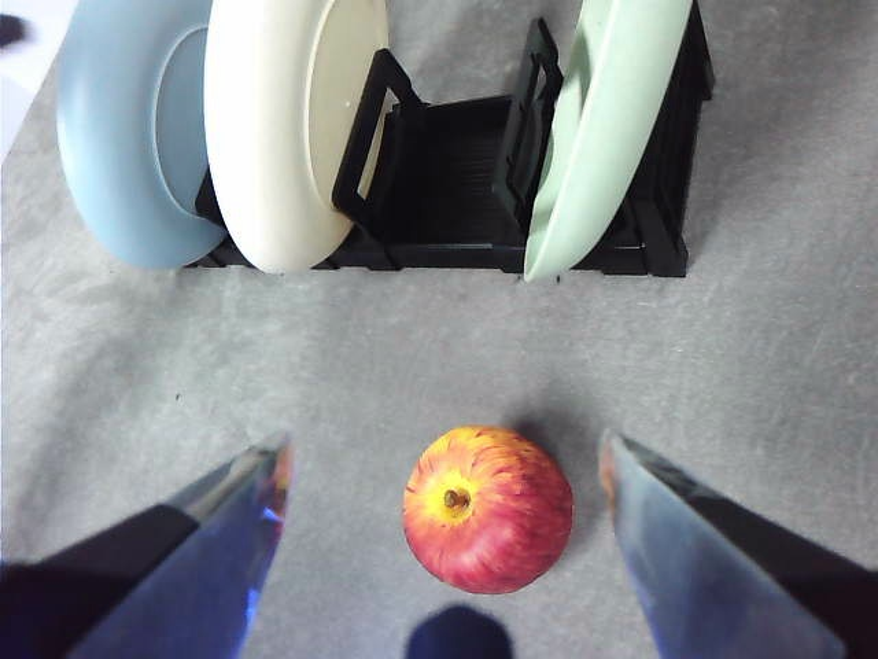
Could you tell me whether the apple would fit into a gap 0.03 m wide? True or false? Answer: false
